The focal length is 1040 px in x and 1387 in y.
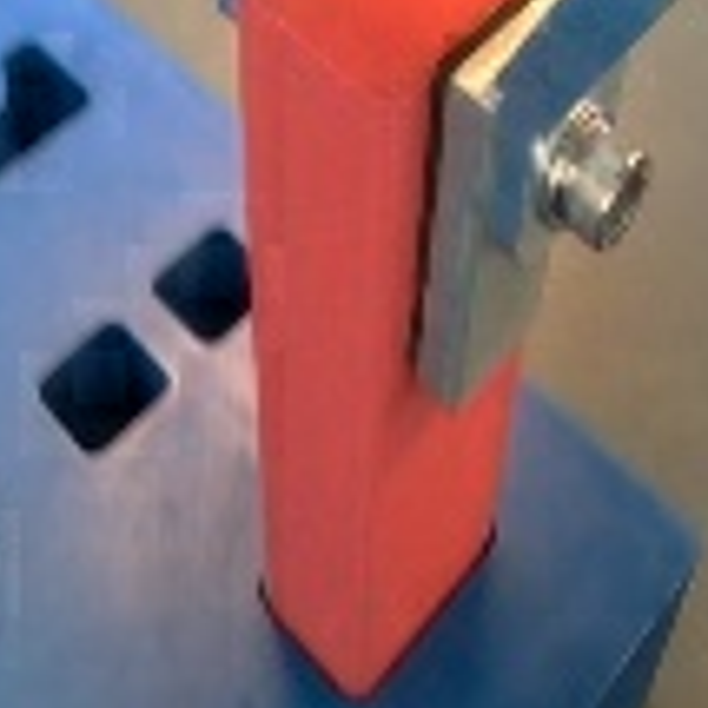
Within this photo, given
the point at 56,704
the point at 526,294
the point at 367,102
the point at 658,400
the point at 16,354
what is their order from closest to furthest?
1. the point at 367,102
2. the point at 526,294
3. the point at 56,704
4. the point at 16,354
5. the point at 658,400

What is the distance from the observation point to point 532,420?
8.71 inches

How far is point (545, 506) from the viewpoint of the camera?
210mm

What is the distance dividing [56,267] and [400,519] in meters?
0.116

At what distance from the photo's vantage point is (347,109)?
114mm

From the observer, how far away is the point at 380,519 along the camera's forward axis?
0.523ft

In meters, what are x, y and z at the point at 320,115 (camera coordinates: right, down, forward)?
(-0.004, -0.020, 0.118)

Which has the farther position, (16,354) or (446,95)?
(16,354)

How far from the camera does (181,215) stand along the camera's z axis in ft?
0.825

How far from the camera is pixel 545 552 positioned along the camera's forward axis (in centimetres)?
20.4

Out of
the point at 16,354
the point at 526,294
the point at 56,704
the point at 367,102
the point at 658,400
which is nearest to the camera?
the point at 367,102

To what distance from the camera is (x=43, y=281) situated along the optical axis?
24.1 cm

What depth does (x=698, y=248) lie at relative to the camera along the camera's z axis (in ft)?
1.029

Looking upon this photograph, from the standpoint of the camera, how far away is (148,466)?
214mm

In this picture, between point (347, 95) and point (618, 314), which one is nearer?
point (347, 95)

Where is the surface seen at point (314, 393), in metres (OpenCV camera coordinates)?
(-0.006, 0.004, 0.150)

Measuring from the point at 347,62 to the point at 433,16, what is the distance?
0.45 inches

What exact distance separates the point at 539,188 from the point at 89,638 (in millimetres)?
121

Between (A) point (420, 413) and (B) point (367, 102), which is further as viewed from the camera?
(A) point (420, 413)

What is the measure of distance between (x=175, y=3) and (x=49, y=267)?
0.155 metres

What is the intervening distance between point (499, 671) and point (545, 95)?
106 mm

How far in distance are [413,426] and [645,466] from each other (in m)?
0.139

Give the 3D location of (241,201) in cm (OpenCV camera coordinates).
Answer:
(-2.7, -2.7, 25.3)
